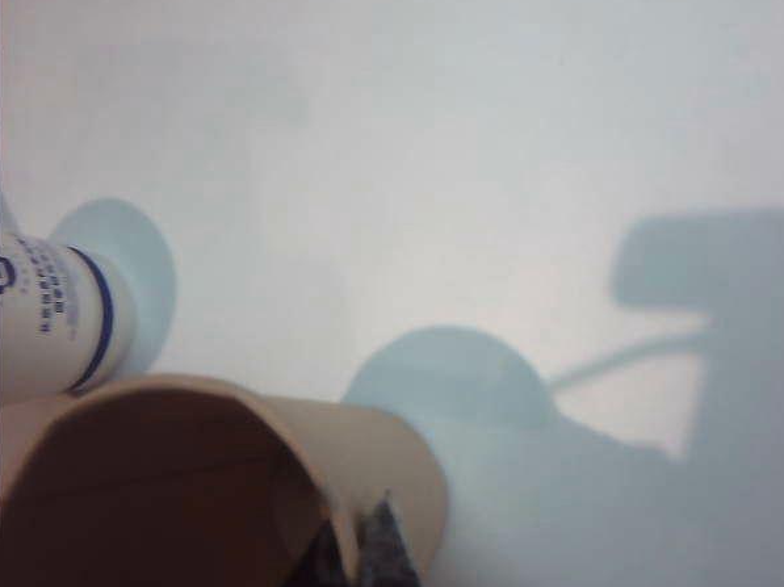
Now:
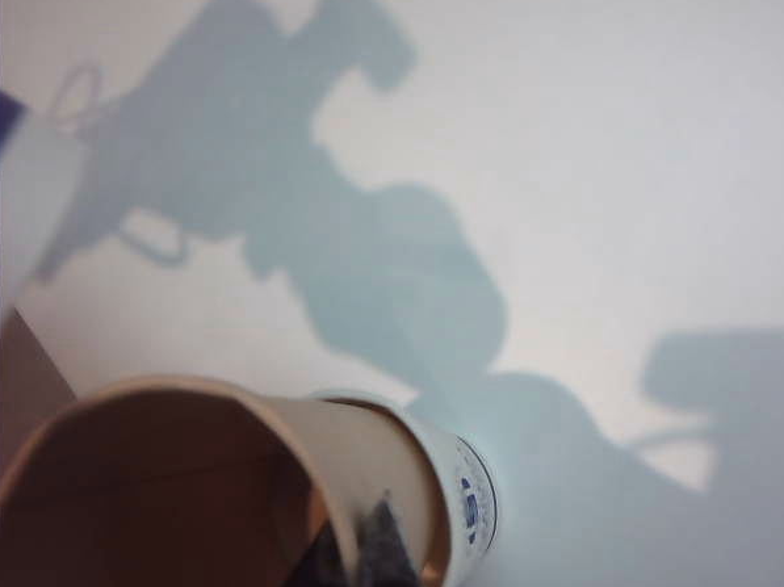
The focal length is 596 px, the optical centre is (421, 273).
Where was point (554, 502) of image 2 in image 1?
[171, 273]
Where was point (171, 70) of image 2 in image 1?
out of view
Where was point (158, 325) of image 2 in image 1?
out of view
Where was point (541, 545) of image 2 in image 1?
[170, 317]
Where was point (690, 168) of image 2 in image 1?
out of view
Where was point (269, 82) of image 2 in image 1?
out of view
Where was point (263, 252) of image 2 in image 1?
out of view
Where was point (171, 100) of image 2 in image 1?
out of view
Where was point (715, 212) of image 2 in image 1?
out of view
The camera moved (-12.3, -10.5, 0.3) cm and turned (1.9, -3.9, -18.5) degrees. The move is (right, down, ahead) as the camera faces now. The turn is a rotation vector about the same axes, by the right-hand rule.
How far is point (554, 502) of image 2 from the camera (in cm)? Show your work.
Same point in image 1: (171, 273)
Lens distortion: small
Without the rotation = (171, 273) rotated by (-1.9, 3.9, 18.5) degrees = (226, 221)
Shift in x = 226 - 554 = -328 px
Pixels from centre = 226 - 421 = -195 px
Depth = (focal length * move right - pixels from centre * move ahead) / shift = (596 * (-12.3) - (-195) * 0.3) / (-328) = (-7330.8 - (-58.5)) / (-328) = -7272.3 / (-328) = 22.2 cm
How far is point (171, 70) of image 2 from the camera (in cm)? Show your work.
Same point in image 1: out of view, so can't triangulate
Estimated depth ~ 36.2 cm
